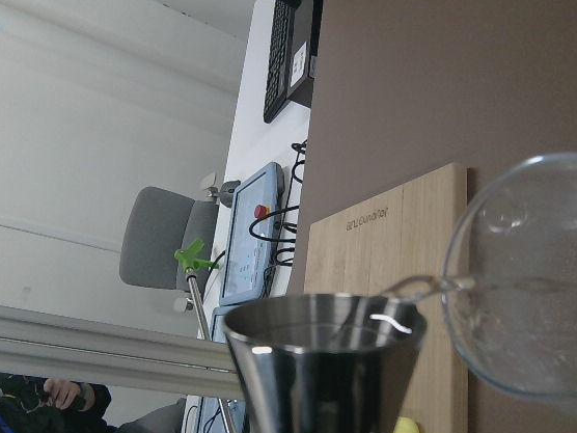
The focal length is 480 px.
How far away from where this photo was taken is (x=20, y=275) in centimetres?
216.8

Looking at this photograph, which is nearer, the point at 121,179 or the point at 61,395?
the point at 61,395

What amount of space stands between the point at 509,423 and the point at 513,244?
8.75 inches

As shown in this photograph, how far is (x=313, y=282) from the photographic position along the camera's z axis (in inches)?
22.44

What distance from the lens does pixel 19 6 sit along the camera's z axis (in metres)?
2.18

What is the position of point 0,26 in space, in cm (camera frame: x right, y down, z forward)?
(-132.9, -87.7, 221.1)

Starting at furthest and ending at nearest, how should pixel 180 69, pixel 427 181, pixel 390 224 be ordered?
pixel 180 69 > pixel 390 224 > pixel 427 181

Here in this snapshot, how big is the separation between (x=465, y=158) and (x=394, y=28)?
0.794 ft

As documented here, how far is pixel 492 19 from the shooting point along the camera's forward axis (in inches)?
17.52

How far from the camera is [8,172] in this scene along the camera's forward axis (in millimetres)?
2247

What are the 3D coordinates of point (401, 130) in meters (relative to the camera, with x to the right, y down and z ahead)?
(0.121, -0.093, 0.525)

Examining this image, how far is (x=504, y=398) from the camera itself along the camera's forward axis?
13.12 inches

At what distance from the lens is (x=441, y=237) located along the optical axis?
0.41 metres

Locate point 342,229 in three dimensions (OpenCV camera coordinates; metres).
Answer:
(0.061, 0.015, 0.542)

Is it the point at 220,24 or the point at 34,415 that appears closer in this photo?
the point at 34,415

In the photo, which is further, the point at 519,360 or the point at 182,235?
the point at 182,235

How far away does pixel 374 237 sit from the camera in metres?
0.49

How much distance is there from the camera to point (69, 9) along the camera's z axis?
2.17 metres

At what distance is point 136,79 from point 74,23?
38.8 centimetres

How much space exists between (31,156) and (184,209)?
0.83 metres

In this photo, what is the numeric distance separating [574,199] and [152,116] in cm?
270.1

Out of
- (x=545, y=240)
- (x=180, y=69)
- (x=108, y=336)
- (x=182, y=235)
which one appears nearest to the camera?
(x=545, y=240)

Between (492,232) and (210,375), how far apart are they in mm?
451
